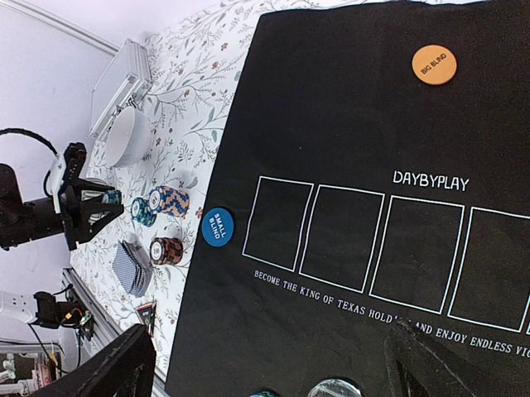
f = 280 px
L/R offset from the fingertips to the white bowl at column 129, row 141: left: 234 mm
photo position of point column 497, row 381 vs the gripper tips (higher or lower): lower
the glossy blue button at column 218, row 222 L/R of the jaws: left
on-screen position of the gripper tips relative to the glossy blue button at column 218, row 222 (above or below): below
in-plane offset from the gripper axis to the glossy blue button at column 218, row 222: left: 61 mm, down: 90 mm
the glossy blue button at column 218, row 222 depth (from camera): 349 mm
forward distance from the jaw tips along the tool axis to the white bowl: 376 mm
